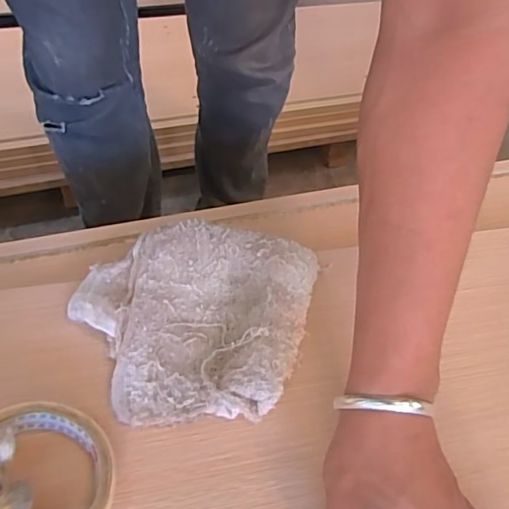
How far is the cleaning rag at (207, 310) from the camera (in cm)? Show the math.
Edges: (66, 310), (308, 310)
Real size ~ 19.6 cm
Size in pixels = 308 - 66 = 242 px
Focal length ~ 530 px
Depth = focal length * real size / size in pixels = 530 * 19.6 / 242 = 42.9 cm
